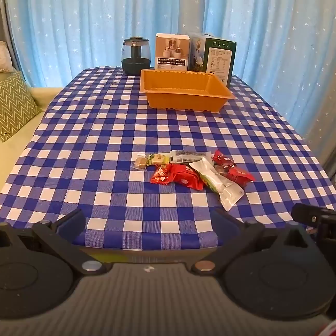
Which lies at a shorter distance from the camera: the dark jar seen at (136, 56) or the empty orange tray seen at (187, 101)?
empty orange tray
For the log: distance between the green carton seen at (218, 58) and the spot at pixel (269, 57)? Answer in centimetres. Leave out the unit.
46.7
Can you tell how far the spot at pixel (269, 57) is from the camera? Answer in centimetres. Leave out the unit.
82.1
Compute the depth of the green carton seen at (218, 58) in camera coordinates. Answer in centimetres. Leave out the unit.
61.8
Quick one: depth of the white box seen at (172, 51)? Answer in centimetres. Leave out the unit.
66.5
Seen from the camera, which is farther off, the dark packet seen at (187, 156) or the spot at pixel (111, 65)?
spot at pixel (111, 65)
